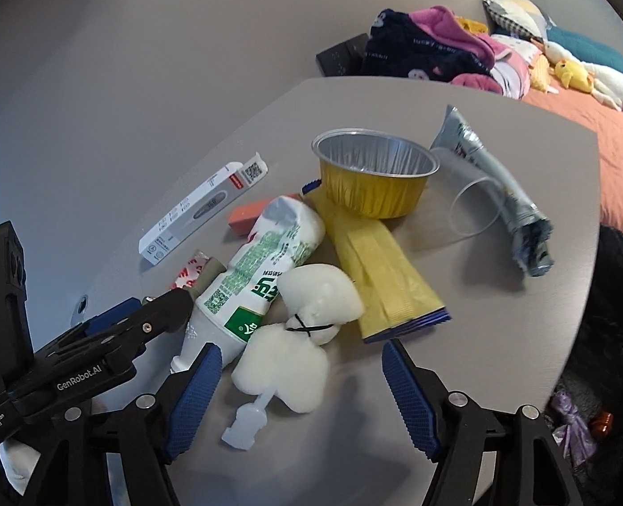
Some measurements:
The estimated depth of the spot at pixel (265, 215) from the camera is 0.190 m.
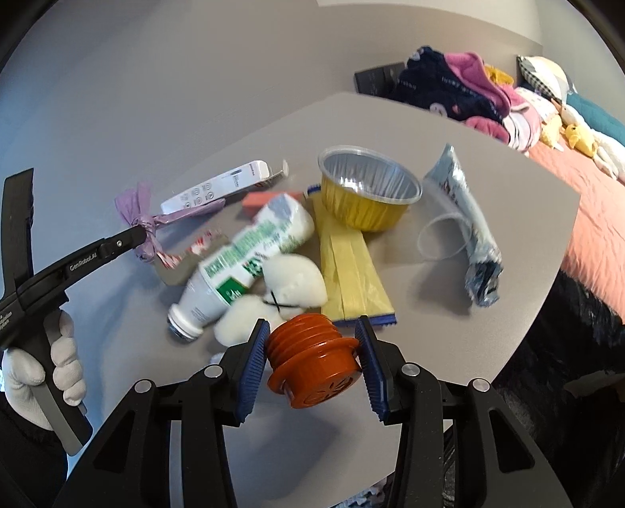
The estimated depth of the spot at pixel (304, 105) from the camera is 0.441 m.
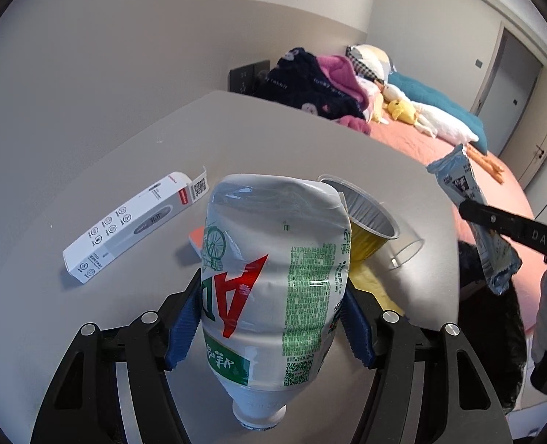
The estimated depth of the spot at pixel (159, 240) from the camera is 0.191 m.
